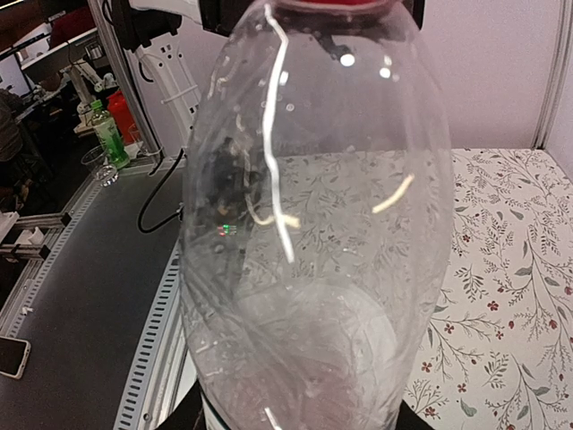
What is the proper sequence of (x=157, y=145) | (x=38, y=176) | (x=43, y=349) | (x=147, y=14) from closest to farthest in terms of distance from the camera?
(x=147, y=14), (x=43, y=349), (x=157, y=145), (x=38, y=176)

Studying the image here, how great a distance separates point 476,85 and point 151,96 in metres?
0.76

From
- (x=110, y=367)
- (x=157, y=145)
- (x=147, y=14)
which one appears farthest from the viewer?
(x=157, y=145)

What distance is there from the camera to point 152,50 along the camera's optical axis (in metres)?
0.36

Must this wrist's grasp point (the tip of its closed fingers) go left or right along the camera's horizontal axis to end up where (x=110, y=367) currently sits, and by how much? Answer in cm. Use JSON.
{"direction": "left", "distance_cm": 27.0}

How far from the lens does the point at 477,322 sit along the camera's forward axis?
33.9 cm

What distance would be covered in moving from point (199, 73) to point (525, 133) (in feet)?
2.72

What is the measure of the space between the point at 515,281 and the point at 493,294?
48 mm

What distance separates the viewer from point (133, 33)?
335mm

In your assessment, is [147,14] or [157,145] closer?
[147,14]

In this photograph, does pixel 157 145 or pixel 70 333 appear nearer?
pixel 70 333

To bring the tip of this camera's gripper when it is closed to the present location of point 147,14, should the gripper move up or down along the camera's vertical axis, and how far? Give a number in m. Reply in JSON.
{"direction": "up", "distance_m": 0.333}

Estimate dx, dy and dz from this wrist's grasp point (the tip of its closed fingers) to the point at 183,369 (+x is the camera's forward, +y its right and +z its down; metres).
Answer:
(0.268, -0.143, 0.159)

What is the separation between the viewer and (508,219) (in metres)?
0.45

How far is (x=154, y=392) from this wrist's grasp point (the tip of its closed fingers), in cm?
36.0

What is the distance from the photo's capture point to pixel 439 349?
32.8 cm

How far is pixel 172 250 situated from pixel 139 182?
0.977 feet

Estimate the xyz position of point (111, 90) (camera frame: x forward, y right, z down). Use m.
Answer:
(1.002, -0.696, -0.487)

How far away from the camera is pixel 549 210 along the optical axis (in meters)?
0.44

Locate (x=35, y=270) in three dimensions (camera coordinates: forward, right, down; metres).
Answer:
(0.550, -0.604, 0.136)

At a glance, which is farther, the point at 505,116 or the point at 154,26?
the point at 505,116

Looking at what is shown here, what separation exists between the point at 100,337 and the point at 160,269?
0.533ft

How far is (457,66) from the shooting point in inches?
21.21

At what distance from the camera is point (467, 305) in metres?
0.36

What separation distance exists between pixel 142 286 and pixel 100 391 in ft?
0.64

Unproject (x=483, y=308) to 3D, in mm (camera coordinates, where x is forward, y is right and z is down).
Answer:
(351, 272, 132)

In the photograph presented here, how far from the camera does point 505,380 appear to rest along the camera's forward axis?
27.3 centimetres
